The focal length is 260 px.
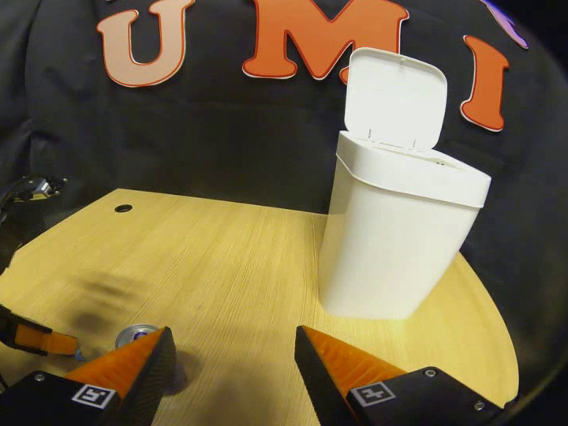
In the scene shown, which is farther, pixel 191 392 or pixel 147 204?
pixel 147 204

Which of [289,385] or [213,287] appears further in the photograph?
[213,287]

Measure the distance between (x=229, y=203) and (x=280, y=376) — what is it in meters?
0.554

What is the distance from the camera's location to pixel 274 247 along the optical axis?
53.9 cm

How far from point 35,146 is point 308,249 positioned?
35.19 inches

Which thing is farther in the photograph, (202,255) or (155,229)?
(155,229)

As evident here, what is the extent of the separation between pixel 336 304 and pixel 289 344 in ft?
0.346

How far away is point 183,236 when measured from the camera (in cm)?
53.6

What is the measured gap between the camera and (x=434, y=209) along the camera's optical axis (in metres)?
0.274

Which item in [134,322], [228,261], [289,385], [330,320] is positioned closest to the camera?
[289,385]

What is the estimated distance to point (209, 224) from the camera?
23.42 inches

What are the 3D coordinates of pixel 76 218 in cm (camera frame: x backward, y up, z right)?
(-54.4, -0.9, -58.7)

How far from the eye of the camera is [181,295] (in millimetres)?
371

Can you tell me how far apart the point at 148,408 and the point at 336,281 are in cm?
32.6

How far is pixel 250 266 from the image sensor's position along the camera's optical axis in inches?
18.54

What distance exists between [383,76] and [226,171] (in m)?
0.477

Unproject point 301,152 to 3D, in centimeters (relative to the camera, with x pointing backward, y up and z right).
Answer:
(-59.6, 16.4, 4.7)

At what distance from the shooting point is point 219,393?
0.732 ft

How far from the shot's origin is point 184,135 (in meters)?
0.594

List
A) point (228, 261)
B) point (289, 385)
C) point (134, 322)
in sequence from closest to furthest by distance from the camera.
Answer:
point (289, 385), point (134, 322), point (228, 261)

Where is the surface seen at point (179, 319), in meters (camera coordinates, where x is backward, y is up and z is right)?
(-0.324, -0.183, -0.150)

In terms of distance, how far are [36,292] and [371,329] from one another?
2.017 ft

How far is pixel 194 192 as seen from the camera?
0.722 m
